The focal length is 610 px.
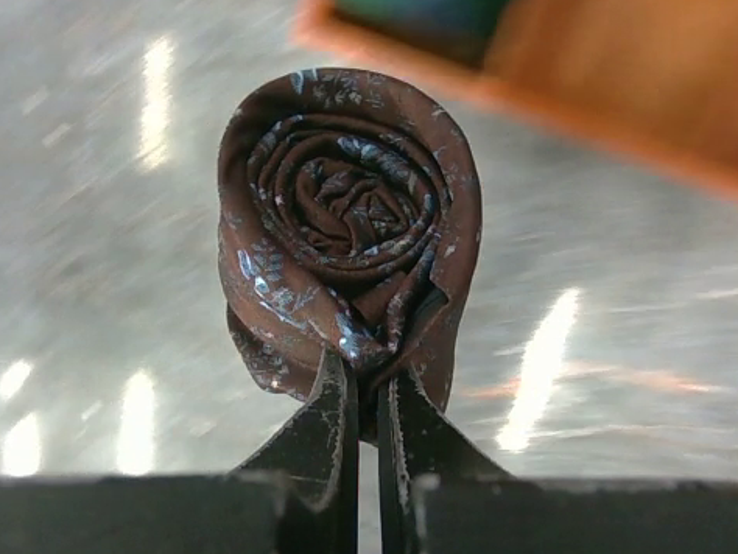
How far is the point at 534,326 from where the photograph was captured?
0.32 metres

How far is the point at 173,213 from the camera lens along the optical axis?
0.38 m

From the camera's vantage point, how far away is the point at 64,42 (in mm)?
370

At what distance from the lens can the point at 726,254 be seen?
27.7cm

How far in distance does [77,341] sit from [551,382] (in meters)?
0.33

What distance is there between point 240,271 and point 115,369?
344 mm

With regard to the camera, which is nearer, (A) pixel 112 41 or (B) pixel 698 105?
(B) pixel 698 105

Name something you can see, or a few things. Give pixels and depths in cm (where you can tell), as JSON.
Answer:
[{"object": "rolled maroon-brown tie", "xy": [349, 237]}, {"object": "orange tray", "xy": [696, 73], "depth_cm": 25.7}]

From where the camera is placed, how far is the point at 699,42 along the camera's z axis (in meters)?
0.25

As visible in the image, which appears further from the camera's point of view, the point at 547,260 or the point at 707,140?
the point at 547,260

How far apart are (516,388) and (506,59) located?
6.75 inches

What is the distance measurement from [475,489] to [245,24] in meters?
0.33

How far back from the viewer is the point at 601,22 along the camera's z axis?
0.863 ft

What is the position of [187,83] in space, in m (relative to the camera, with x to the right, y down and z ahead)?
(-0.103, -0.111, 0.348)

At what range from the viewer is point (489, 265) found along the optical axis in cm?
31.8

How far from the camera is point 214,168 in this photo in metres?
0.36

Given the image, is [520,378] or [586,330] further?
[520,378]

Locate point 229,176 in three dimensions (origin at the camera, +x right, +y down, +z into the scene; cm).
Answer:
(-3.2, -2.3, 14.1)
